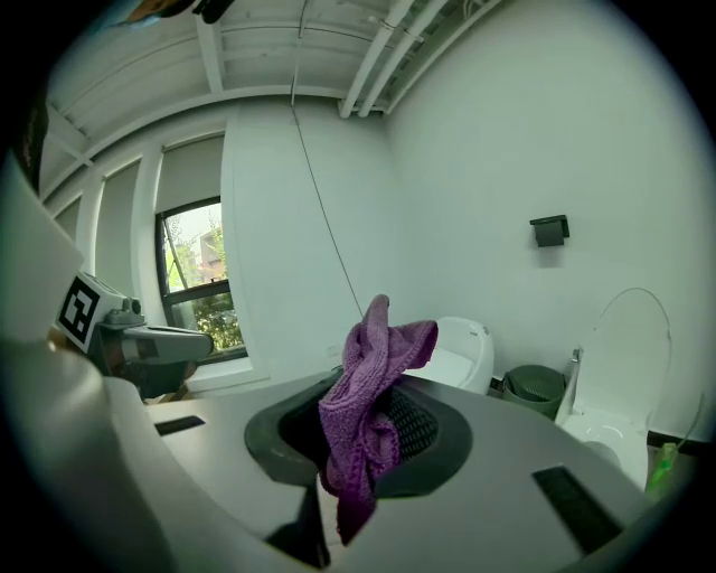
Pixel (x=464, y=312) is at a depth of 1.16 meters.
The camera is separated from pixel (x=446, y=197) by 1.08 meters.
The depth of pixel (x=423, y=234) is 1.39 meters.
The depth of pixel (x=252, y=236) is 1.04 meters.
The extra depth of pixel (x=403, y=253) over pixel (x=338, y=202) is 0.23 meters.
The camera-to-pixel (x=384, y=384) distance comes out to 0.08 meters.
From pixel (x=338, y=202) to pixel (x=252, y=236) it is 0.70 meters.
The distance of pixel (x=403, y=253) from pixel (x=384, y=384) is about 1.50 meters.
